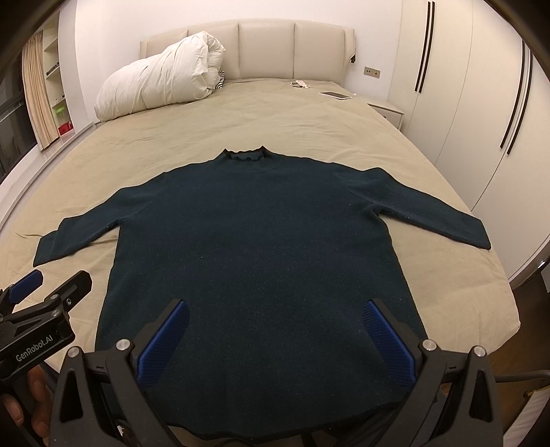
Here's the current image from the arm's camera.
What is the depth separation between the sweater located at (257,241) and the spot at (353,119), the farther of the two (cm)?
45.2 cm
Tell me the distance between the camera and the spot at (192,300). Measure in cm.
24.1 cm
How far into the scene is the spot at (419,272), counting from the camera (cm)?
27.7 cm
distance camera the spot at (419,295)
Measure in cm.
25.2 cm
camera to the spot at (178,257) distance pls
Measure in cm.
28.4 cm
